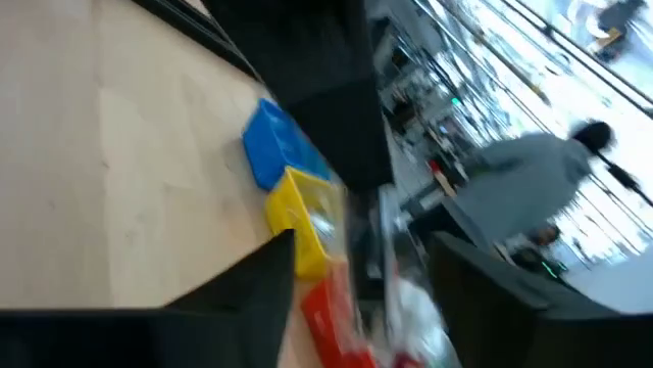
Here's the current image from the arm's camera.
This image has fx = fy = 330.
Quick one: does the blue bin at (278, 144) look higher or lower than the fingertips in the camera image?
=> higher
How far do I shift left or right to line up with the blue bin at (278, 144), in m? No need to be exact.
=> 0.07 meters to the left
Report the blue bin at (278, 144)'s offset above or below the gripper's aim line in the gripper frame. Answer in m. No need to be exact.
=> 0.03 meters down
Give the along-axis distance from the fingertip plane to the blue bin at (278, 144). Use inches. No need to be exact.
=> 11 inches
